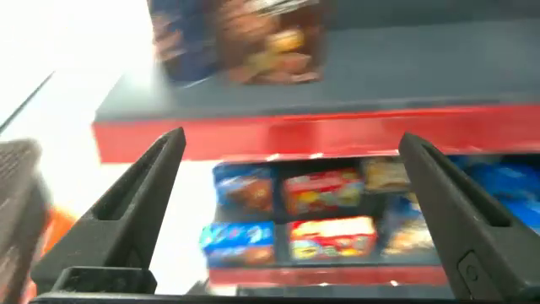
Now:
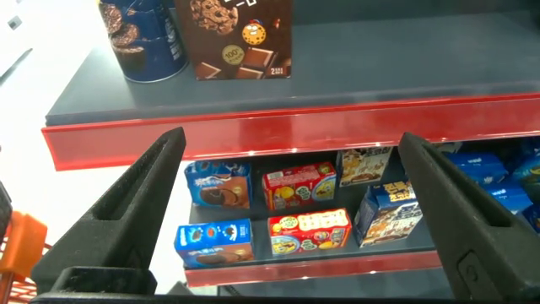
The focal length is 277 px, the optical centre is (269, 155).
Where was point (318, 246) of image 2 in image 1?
[341, 253]
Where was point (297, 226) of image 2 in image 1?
[319, 232]
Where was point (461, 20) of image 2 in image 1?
[499, 27]
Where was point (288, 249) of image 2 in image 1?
[310, 254]
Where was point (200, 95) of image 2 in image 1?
[234, 97]
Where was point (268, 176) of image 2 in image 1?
[292, 180]
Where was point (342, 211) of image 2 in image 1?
[366, 219]
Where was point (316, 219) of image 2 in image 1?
[339, 226]
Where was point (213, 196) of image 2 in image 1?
[237, 197]
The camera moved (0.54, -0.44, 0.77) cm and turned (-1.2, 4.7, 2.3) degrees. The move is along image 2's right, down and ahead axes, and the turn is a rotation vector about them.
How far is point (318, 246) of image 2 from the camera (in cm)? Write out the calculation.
Match in image 1: (341, 253)
Lens distortion: small
Without the rotation = (341, 253) rotated by (1.2, -4.7, -2.3) degrees = (320, 242)
Disparity in y = 242 − 246 = -4 px, too small to triangulate
Estimated depth ≈ 51.3 cm
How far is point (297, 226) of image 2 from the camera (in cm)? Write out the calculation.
Match in image 1: (319, 232)
Lens distortion: small
Without the rotation = (319, 232) rotated by (1.2, -4.7, -2.3) degrees = (298, 223)
Disparity in y = 223 − 226 = -3 px, too small to triangulate
Estimated depth ≈ 48.3 cm
